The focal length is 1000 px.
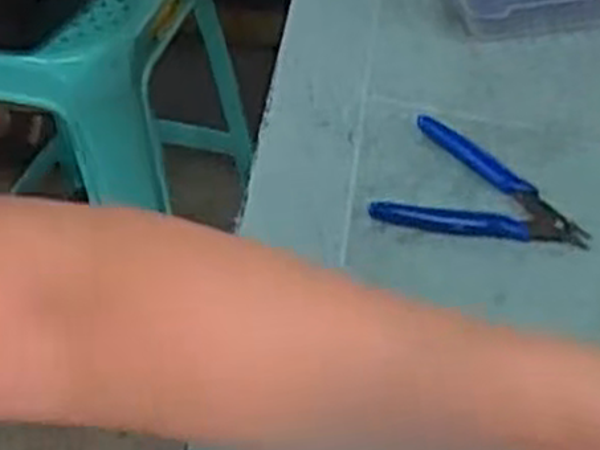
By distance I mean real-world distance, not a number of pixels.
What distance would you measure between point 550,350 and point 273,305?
99 mm

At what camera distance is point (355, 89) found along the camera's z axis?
2.244 ft

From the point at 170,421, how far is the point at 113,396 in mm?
21

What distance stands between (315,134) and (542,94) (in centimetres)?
16.2

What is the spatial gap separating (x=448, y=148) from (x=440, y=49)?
120 millimetres

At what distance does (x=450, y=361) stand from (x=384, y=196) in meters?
0.28

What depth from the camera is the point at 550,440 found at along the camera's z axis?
1.181 ft

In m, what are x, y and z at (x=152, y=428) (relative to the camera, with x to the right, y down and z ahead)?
(-0.049, 0.067, 0.342)

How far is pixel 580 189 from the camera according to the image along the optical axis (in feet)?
2.03

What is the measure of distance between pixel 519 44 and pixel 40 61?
67.0 cm

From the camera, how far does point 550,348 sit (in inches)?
14.17

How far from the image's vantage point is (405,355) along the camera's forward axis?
35.3cm

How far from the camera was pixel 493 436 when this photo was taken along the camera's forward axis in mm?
359

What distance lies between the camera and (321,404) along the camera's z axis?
0.35 metres

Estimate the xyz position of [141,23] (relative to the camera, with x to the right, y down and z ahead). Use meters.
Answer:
(-0.201, -0.255, 1.246)

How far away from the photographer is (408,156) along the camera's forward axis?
0.64 metres

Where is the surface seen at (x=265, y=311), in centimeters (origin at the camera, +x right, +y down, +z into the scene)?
(-1.2, 2.9, 34.8)

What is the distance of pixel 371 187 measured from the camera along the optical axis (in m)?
0.63
